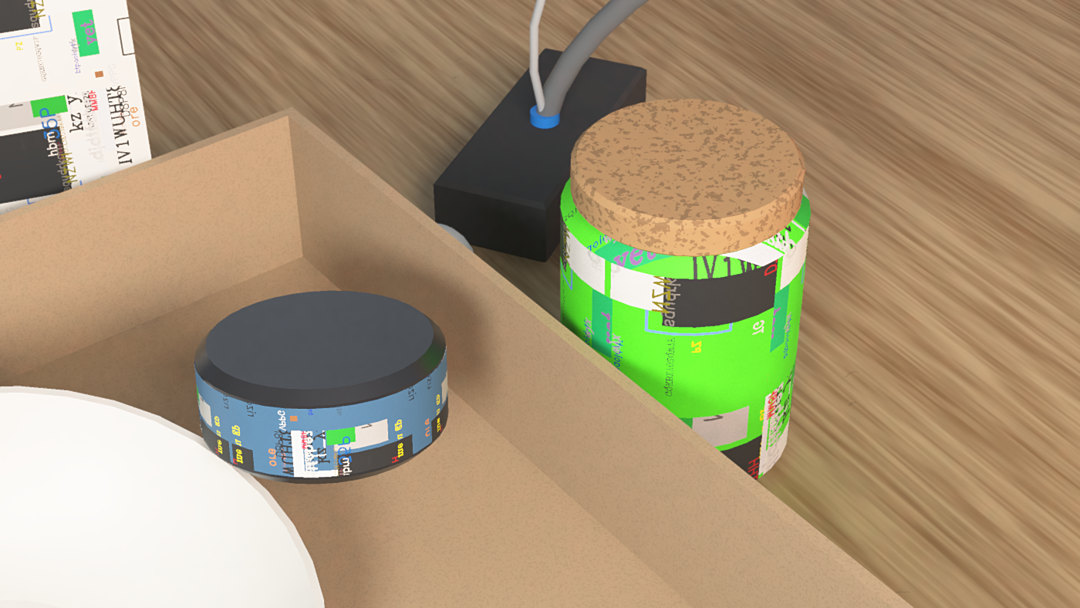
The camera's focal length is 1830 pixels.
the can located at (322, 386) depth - 58.8 cm.
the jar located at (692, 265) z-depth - 61.3 cm.
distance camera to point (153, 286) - 75.9 cm.
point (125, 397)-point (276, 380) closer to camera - Point (276, 380).
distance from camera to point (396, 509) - 67.6 cm.
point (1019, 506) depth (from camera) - 68.0 cm.
